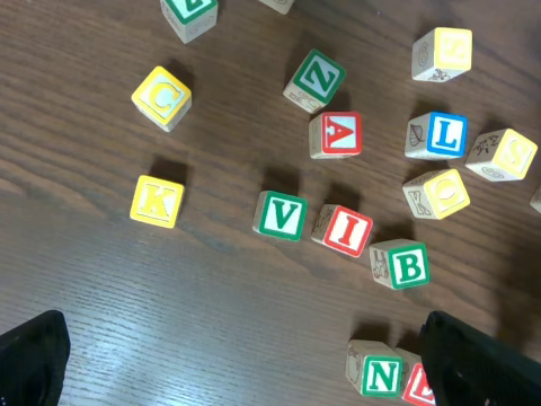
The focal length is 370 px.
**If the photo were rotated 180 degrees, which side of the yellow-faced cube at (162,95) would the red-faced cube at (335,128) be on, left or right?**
Left

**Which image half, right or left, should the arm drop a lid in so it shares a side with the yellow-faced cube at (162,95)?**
Left

